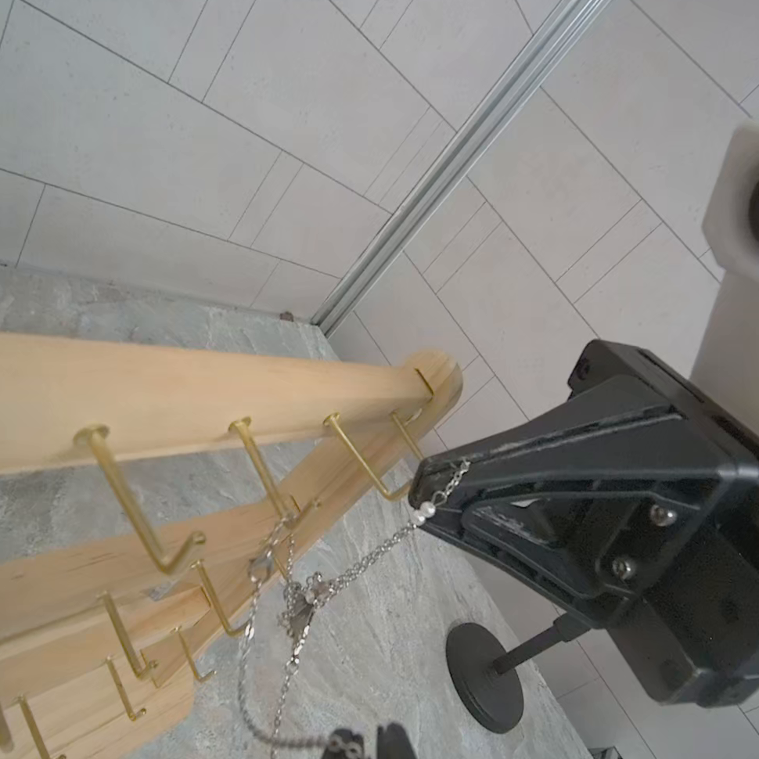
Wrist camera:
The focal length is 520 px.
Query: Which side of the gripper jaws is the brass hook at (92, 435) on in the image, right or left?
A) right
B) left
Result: B
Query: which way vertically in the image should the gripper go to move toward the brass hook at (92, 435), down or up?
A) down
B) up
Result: B
